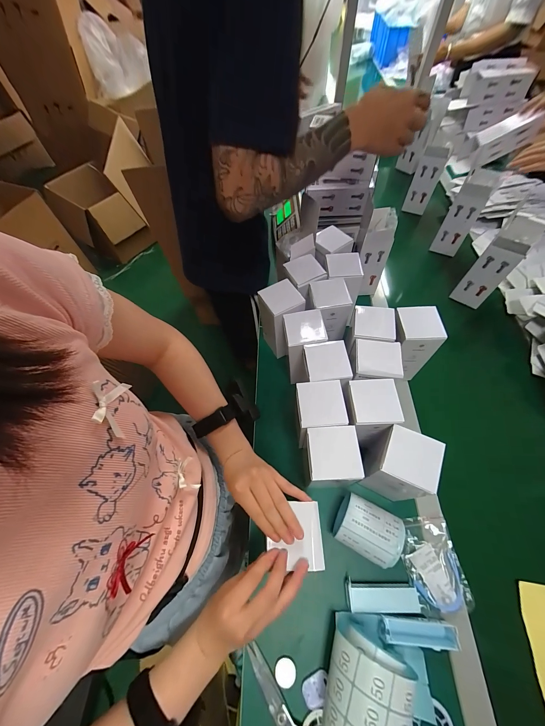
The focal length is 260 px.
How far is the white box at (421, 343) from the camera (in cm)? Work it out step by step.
Opposite edges: (409, 306), (409, 380)
True size ≈ 14.4 cm
Apparent size = 380 - 306 = 74 px
Depth = focal length * true size / apparent size = 260 * 14.4 / 74 = 50.6 cm
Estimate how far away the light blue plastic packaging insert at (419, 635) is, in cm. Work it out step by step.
Opposite edges: (379, 629), (458, 638)
True size ≈ 11.4 cm
Apparent size = sqrt((458 - 379)^2 + (638 - 629)^2) = 80 px
Depth = focal length * true size / apparent size = 260 * 11.4 / 80 = 37.0 cm
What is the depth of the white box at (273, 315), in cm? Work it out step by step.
Opposite edges: (275, 283), (286, 354)
True size ≈ 15.8 cm
Apparent size = sqrt((286 - 275)^2 + (354 - 283)^2) = 72 px
Depth = focal length * true size / apparent size = 260 * 15.8 / 72 = 57.1 cm
